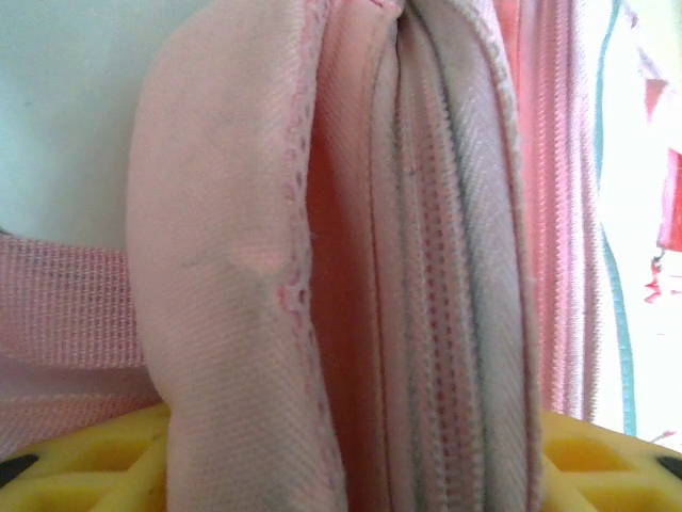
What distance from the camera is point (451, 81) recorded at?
72 mm

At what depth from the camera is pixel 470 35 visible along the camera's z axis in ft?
0.240

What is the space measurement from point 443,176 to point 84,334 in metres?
0.076

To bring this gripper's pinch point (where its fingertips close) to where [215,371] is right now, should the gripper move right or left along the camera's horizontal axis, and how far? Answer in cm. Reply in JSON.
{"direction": "left", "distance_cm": 1.9}

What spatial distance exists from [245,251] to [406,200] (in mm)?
28

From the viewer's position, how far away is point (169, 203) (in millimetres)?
70

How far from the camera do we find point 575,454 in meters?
0.070

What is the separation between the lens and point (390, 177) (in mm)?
70

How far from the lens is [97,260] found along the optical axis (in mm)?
86

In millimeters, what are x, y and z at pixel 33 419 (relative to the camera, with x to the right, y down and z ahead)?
(-57, 30, 78)

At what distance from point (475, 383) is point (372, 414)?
0.70 inches

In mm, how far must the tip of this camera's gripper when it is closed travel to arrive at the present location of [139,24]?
102

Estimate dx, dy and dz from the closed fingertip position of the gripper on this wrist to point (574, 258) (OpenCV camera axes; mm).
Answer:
(87, -34, 63)

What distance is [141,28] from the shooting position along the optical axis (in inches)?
3.91

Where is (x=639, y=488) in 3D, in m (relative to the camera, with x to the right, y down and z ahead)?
(0.042, 0.032, 0.059)

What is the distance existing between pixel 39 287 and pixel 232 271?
0.154ft

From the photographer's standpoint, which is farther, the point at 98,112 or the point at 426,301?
the point at 98,112

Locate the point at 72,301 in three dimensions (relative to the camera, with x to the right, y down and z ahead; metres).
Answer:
(-0.053, 0.009, 0.084)

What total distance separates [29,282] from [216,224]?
4.4 centimetres

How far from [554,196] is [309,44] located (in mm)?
120

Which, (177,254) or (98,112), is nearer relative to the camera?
(177,254)

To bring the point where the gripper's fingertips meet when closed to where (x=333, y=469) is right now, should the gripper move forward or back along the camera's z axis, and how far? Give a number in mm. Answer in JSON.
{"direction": "back", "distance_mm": 35}

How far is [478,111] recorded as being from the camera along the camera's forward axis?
0.232 feet

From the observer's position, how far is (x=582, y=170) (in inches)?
6.40

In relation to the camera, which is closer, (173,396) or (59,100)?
(173,396)
